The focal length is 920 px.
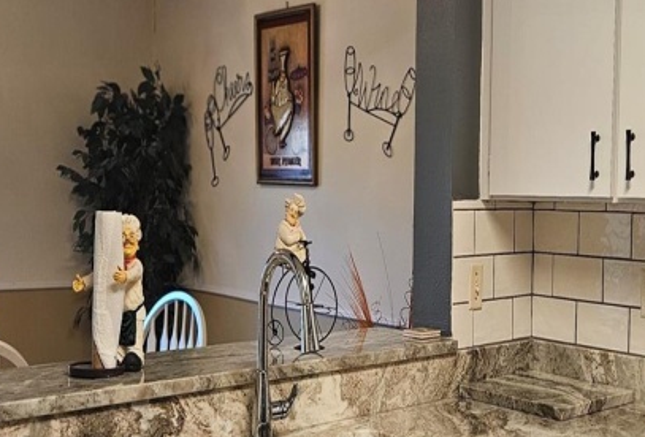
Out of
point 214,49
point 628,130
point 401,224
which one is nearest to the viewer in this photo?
point 628,130

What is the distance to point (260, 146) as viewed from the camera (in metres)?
4.24

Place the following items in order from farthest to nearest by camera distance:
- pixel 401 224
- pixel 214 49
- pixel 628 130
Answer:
pixel 214 49
pixel 401 224
pixel 628 130

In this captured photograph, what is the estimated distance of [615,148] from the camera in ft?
6.93

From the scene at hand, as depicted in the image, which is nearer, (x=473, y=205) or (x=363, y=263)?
(x=473, y=205)

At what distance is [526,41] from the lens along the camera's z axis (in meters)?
2.33

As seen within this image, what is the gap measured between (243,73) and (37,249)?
1430 millimetres

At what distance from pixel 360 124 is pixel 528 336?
4.43ft

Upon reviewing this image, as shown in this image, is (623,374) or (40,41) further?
(40,41)

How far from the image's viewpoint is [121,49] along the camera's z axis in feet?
16.6

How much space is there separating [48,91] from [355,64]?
191 cm

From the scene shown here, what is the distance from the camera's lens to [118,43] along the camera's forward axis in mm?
5054

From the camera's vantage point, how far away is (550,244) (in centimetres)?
255

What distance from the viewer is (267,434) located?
1.94 m

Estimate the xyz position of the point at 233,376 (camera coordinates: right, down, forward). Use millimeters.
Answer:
(-188, 338, 1977)

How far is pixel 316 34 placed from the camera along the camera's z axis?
3.87 meters

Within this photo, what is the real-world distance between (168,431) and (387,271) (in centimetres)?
179

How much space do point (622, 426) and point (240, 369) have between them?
0.90 meters

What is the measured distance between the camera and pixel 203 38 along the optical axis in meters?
4.67

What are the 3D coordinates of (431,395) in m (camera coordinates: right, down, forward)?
(0.28, 0.46, 2.36)

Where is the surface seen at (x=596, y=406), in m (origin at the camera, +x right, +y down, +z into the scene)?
(0.68, 0.47, 2.22)

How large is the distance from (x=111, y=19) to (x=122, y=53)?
0.17 metres

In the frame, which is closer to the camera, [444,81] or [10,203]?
[444,81]
